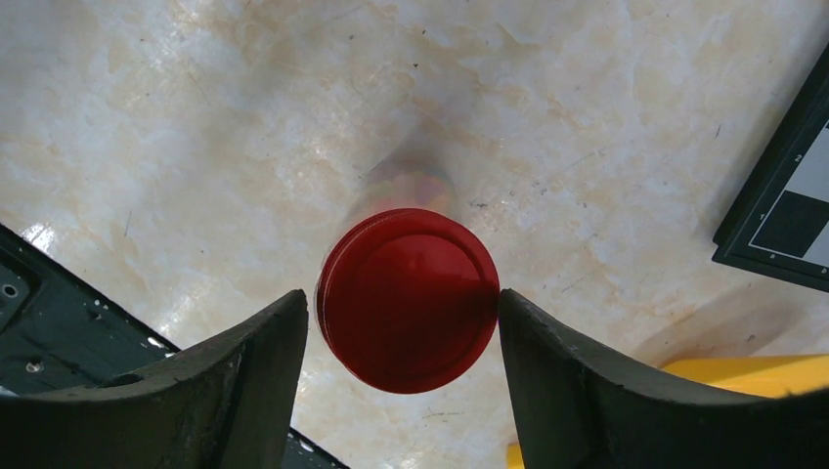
Question: Fingertips to the red lid, what's the distance? Give it in mm. Use a full sentence.
Answer: The gap between the jaw tips and the red lid is about 10mm.

